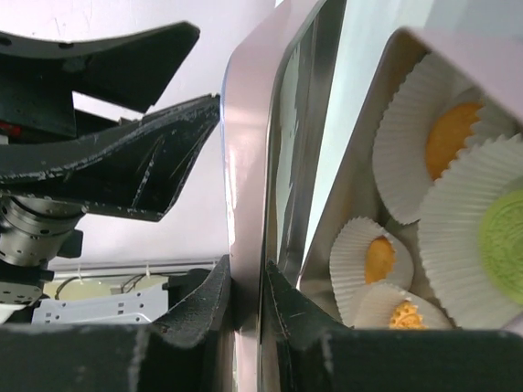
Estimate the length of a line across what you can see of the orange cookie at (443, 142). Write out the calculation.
True span ≈ 4.0 cm
Opposite edges: (427, 169), (469, 103)
Span in pixels = √((469 − 427)² + (169 − 103)²) = 78 px
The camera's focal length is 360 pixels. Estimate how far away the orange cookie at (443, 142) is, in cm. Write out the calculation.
Distance from the camera = focal length × true span ÷ span in pixels = 360 × 4.0 ÷ 78 = 18.5 cm
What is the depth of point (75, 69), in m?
0.22
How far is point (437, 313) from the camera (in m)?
0.19
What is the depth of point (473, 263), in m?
0.16
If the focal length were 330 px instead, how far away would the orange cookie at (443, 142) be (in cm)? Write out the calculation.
Distance from the camera = focal length × true span ÷ span in pixels = 330 × 4.0 ÷ 78 = 16.9 cm
